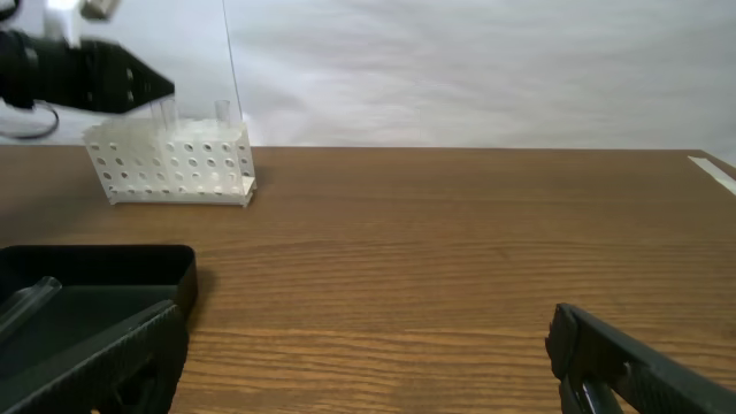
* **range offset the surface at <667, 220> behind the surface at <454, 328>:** 5 in
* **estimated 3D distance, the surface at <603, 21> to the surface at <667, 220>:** 12 in
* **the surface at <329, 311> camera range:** 13 in
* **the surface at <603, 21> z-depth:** 21 in
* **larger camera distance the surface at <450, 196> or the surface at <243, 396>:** the surface at <450, 196>
